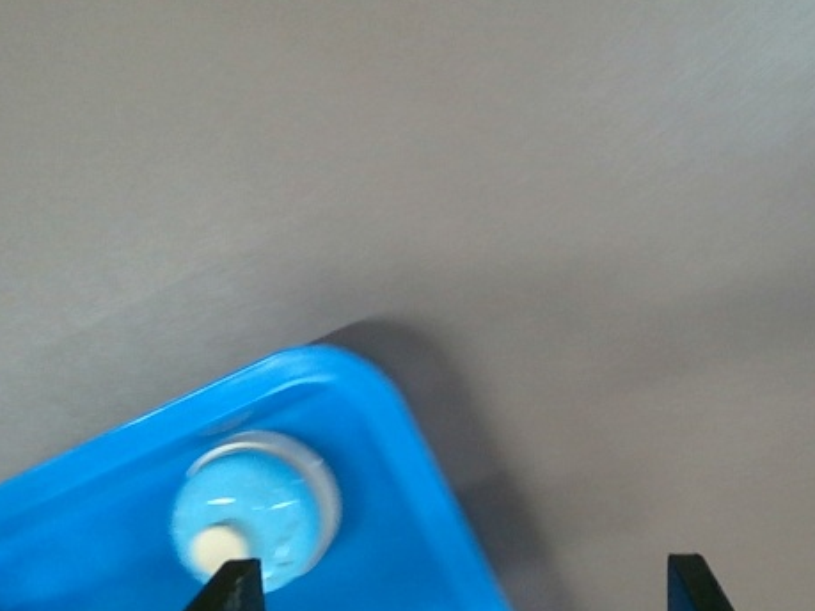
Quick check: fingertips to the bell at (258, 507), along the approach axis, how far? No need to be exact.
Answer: 9cm
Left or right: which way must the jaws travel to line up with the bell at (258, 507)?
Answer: left
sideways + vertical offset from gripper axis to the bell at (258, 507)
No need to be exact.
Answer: left by 8cm, down by 2cm
